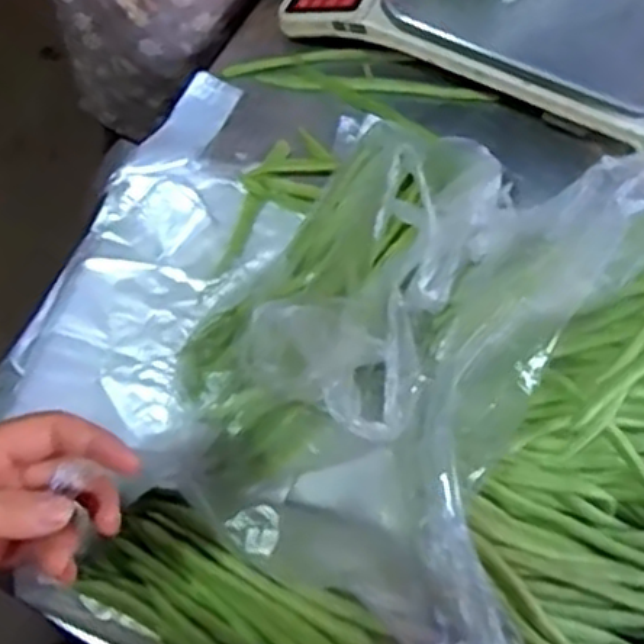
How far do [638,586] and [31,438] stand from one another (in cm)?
37.0

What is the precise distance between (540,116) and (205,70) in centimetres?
28.7

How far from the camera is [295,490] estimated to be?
67.3cm

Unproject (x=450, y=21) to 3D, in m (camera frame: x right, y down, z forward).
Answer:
(0.098, -0.230, 0.691)

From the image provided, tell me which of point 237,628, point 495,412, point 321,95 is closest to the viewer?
point 495,412

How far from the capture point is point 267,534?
19.41 inches

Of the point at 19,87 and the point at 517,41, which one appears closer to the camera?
the point at 517,41

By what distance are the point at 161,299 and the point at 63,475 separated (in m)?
0.288

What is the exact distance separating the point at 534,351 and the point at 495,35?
1.026ft

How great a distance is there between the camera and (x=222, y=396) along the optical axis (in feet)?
2.127

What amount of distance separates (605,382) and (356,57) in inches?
14.84

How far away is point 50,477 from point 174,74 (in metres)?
0.496

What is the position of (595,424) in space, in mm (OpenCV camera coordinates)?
(162, 60, 557)

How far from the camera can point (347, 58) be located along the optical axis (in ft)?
2.578

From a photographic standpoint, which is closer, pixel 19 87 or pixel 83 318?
pixel 83 318

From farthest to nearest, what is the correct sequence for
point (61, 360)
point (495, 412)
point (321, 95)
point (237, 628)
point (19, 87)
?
point (19, 87), point (321, 95), point (61, 360), point (237, 628), point (495, 412)

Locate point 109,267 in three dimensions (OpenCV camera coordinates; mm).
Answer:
(-163, -42, 717)

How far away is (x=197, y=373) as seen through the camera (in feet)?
2.229

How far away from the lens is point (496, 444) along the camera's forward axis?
48.1 cm

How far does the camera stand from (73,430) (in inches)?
16.92

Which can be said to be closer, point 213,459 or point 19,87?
point 213,459

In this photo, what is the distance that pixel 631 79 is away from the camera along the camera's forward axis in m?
0.671

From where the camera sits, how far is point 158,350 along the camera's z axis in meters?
0.706
